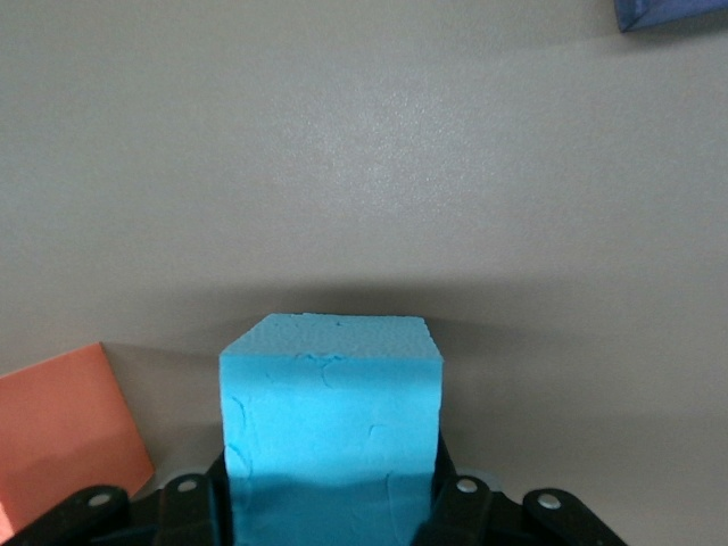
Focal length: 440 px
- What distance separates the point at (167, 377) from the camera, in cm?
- about 17.8 cm
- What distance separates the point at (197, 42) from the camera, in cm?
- about 16.4 cm
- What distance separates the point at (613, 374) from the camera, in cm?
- about 17.1 cm
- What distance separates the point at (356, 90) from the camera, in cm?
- about 16.3 cm
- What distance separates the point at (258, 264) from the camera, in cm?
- about 17.2 cm
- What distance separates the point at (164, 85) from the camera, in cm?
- about 16.6 cm
